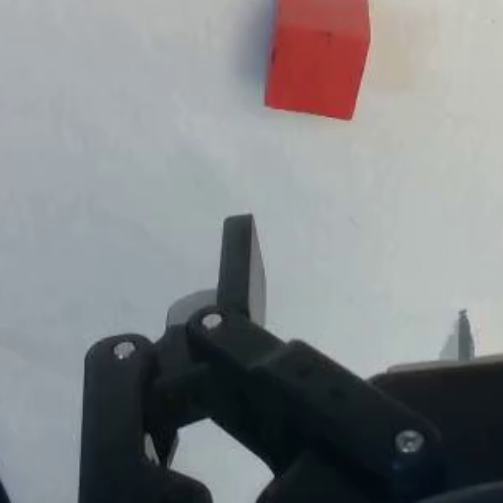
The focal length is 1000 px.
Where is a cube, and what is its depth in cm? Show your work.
Location: (318, 48)
Opposite edges: (267, 43), (365, 58)
Apparent size = sqrt((365 - 267)^2 + (58 - 43)^2) = 99 px
Actual size: about 5.1 cm
Distance = focal length * actual size / apparent size = 1000 * 5.1 / 99 = 51.5 cm
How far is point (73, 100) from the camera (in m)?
0.598
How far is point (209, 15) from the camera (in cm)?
56.0
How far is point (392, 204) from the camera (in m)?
0.647
